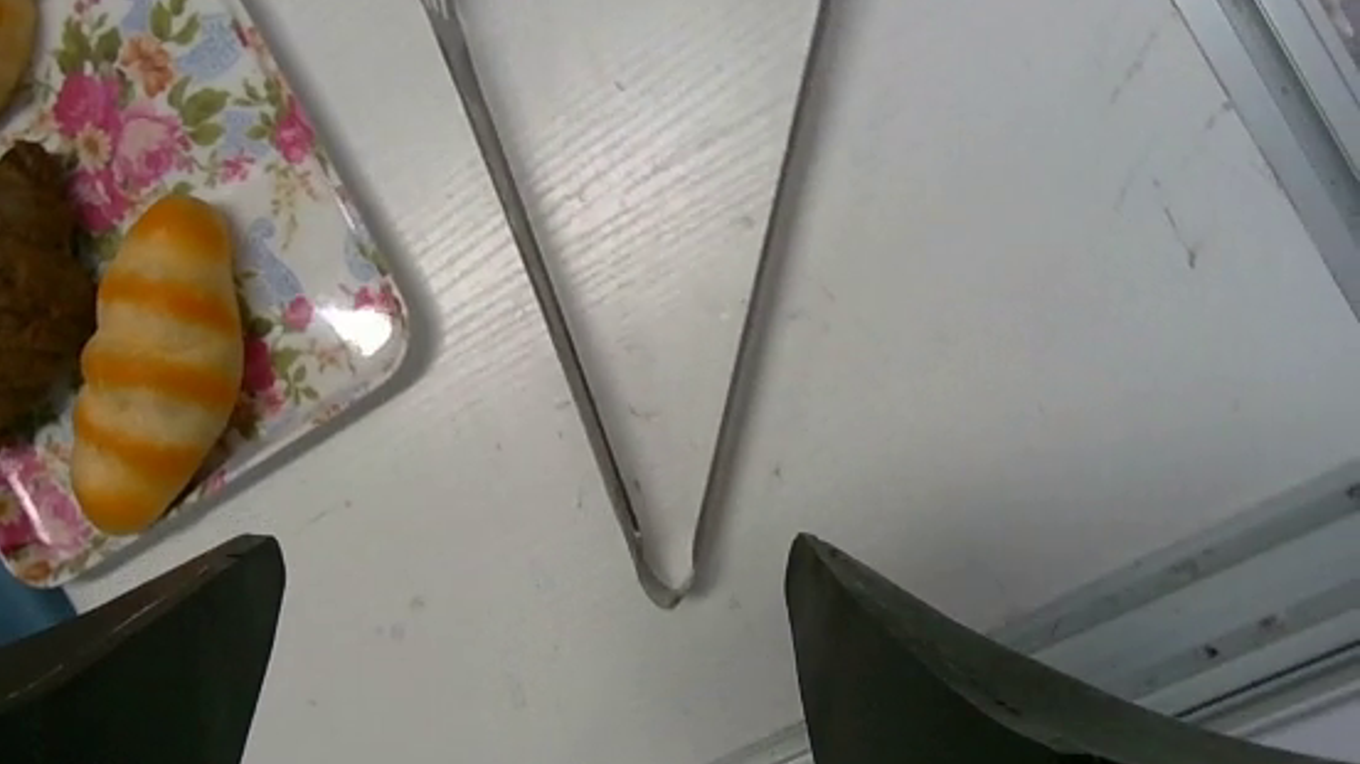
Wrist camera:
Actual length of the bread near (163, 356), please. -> approximately 12.7 centimeters
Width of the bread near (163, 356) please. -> approximately 5.7 centimeters
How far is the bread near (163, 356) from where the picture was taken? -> approximately 34.6 centimeters
